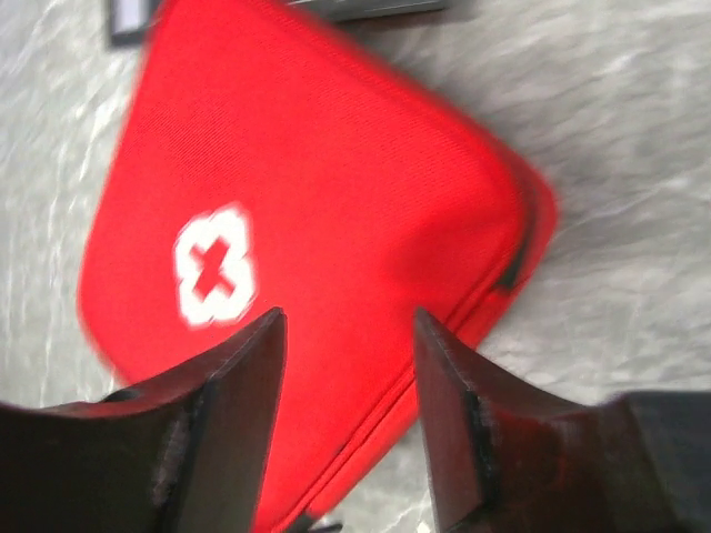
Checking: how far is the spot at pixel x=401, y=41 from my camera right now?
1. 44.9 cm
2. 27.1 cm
2
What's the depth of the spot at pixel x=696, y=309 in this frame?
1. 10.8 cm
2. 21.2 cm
2
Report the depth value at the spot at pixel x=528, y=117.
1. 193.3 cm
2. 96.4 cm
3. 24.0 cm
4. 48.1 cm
3
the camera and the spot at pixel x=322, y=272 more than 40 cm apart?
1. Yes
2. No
2
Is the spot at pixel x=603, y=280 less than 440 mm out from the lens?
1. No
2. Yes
2
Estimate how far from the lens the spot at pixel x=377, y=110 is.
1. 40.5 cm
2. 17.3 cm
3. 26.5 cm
2
